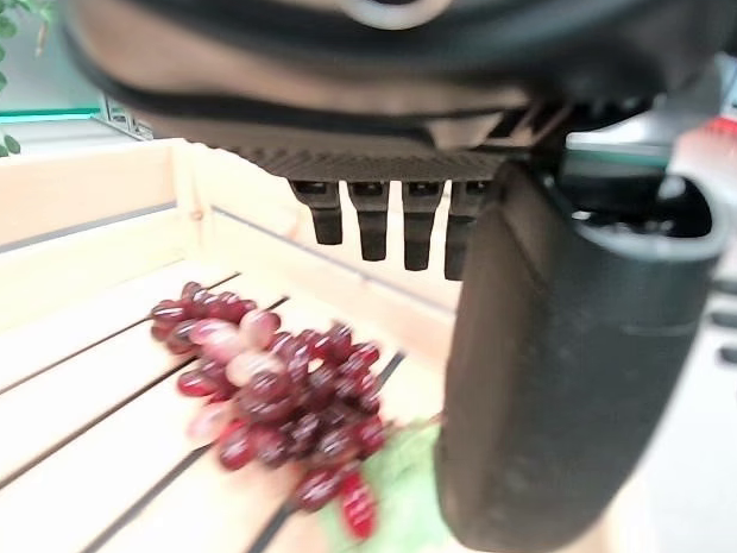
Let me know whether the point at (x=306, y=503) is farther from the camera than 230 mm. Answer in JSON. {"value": false}
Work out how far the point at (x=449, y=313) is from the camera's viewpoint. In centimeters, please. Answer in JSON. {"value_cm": 29.7}
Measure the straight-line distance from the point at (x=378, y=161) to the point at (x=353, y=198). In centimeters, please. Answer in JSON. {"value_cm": 5.1}
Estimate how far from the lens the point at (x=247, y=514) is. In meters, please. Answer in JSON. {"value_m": 0.186}
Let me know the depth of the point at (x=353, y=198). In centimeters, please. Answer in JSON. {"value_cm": 12.2}
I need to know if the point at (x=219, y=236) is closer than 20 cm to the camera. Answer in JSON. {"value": false}
